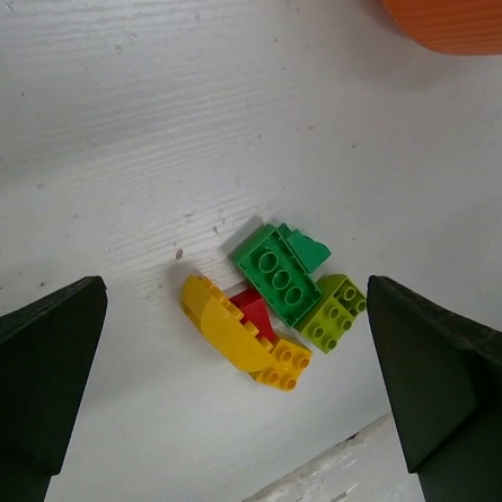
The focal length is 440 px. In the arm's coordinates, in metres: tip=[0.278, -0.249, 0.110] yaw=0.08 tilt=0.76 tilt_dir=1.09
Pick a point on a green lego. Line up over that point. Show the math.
Green lego: at (263, 258)
Where the gripper would land: (155, 225)
Error right in the image ≈ 0.061 m
Error up in the image ≈ -0.027 m
Image right, in the arm's axes = (cos(yaw), sin(yaw)) = (cos(0.08), sin(0.08)) = (0.997, 0.080)
Image up, in the arm's axes = (-sin(yaw), cos(yaw)) = (-0.080, 0.997)
Move = error right · image right + error up · image up = 0.061 · (0.997, 0.080) + (-0.027) · (-0.080, 0.997) = (0.063, -0.022) m
Goal = tip + move = (0.278, -0.249) + (0.063, -0.022) = (0.341, -0.271) m
Distance to move = √(0.063² + (-0.022)²) = 0.067 m
Lined up before moving (within 0.02 m)? 0.067 ≥ 0.02, so no
